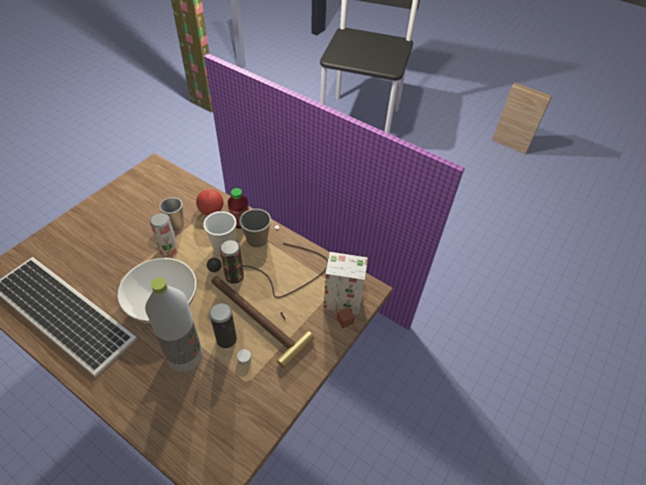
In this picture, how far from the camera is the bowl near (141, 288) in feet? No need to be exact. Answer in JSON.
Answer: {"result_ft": 4}
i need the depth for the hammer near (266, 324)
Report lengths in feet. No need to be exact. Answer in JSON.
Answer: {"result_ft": 4}
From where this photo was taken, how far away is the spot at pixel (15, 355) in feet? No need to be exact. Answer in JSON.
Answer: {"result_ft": 6}
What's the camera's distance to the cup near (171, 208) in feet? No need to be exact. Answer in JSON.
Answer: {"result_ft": 5}
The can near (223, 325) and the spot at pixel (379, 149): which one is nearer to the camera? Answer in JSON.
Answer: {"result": "can near (223, 325)"}
